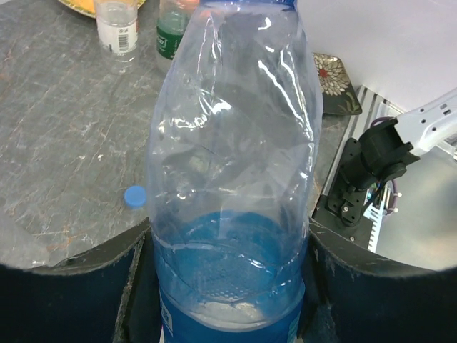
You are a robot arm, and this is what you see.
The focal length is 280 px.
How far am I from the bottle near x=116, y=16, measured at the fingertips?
418 millimeters
